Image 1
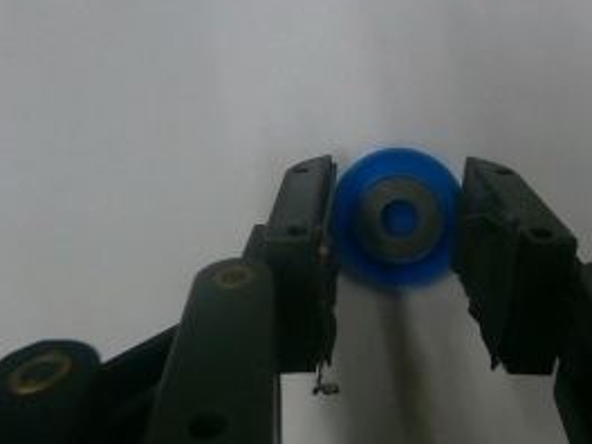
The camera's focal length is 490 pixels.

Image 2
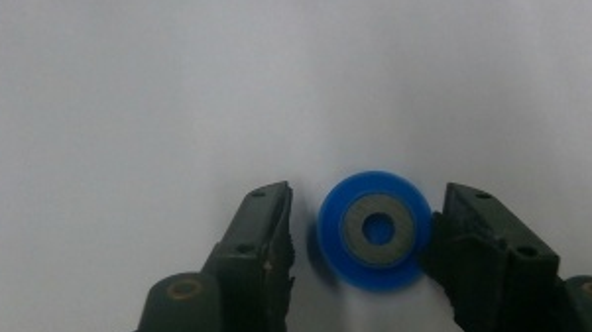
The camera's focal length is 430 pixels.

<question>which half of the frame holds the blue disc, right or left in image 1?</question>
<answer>right</answer>
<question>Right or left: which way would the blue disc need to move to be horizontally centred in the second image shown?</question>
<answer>left</answer>
